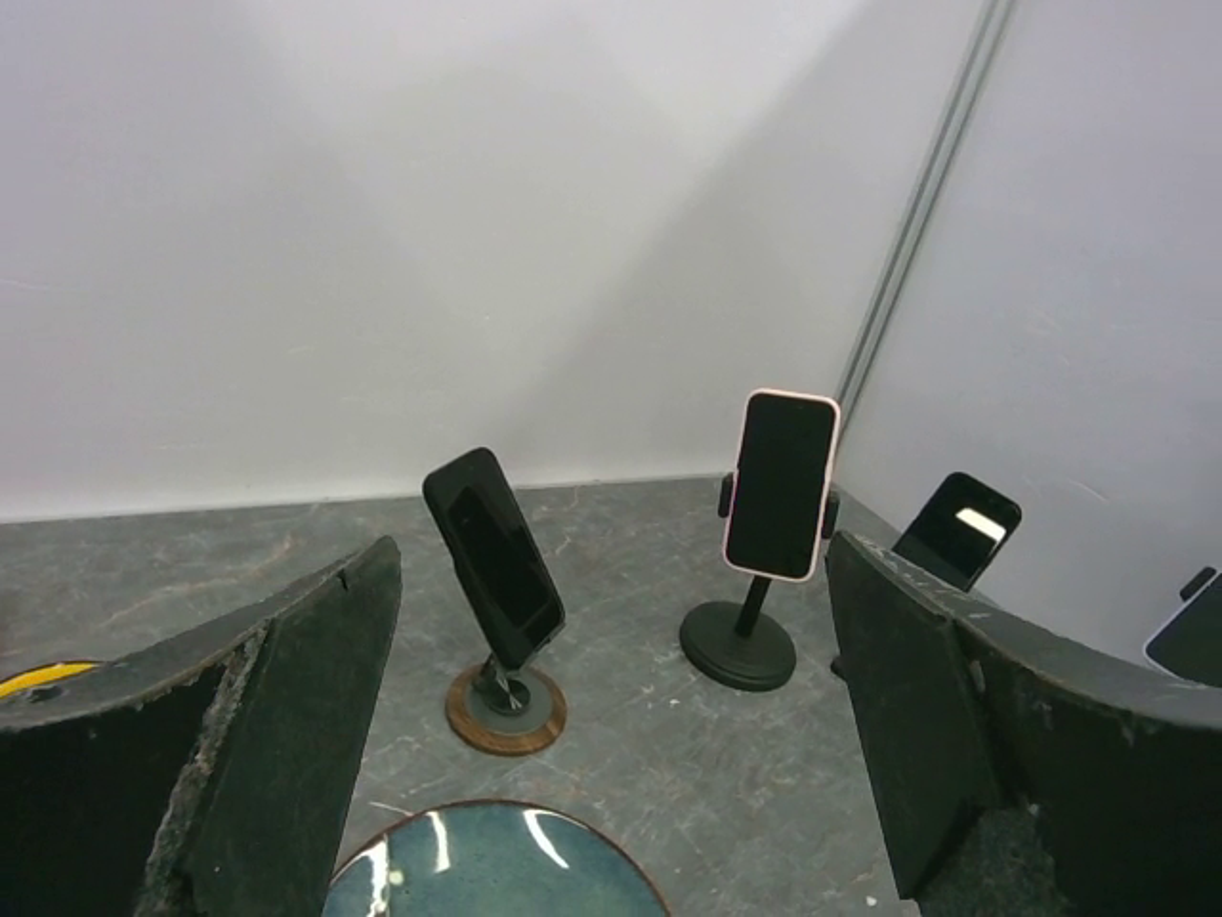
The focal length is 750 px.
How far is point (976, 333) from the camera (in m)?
0.970
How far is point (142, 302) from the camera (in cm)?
63.8
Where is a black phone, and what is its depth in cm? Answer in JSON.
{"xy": [497, 556], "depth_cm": 53.2}
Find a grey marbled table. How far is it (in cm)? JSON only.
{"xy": [631, 765], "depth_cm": 56.4}
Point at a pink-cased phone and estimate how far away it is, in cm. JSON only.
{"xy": [779, 484], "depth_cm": 59.6}
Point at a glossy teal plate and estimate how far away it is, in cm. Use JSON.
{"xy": [487, 875], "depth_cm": 44.9}
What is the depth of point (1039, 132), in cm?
89.1
